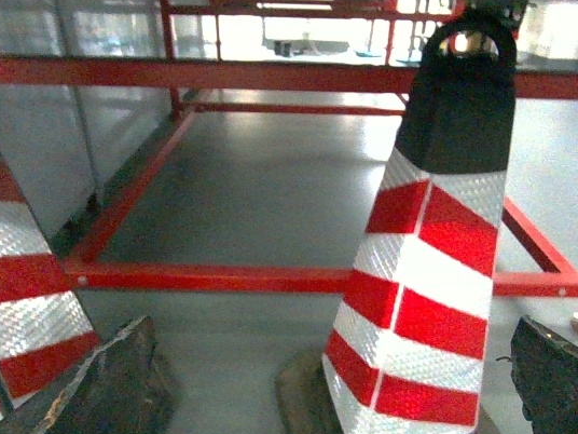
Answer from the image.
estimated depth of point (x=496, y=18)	44 centimeters
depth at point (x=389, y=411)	57 centimeters
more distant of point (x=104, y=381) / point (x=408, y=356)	point (x=408, y=356)
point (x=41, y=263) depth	53 centimeters
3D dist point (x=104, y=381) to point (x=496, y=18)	49 centimeters
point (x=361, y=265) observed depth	59 centimeters
